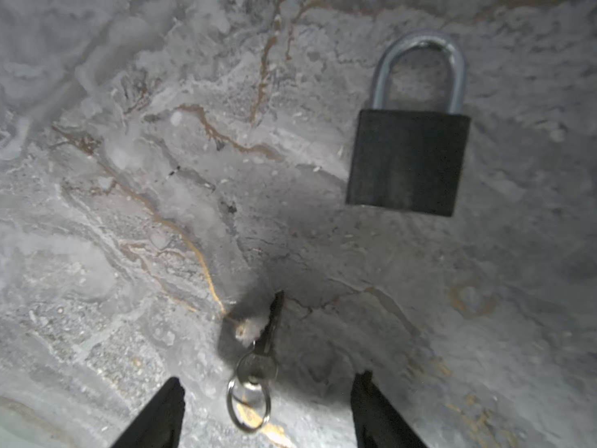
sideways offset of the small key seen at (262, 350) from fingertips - Left by 1 mm
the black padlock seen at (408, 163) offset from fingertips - Right by 44 mm, up by 69 mm, forward by 21 mm
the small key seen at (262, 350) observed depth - 110 mm
